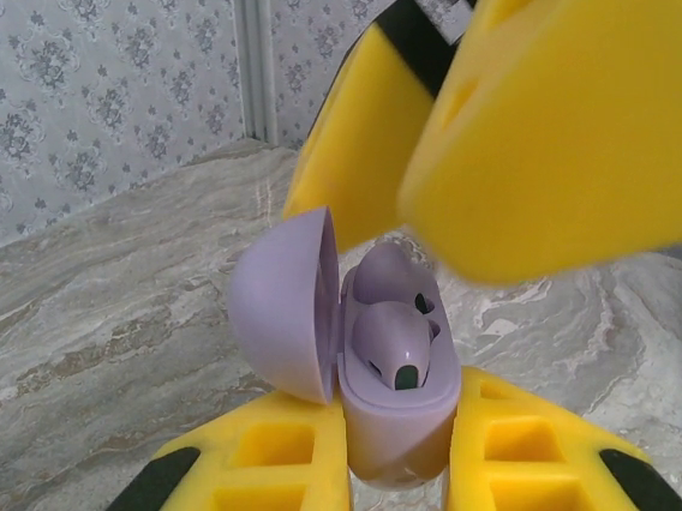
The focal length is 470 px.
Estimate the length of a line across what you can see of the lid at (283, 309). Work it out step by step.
Physical size: about 2.6 cm
Endpoints: (280, 224), (287, 393)
Size in the image = sqrt((287 - 280)^2 + (393 - 224)^2) = 169 px
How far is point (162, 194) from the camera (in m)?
0.603
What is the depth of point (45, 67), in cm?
50.0
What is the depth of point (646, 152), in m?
0.043
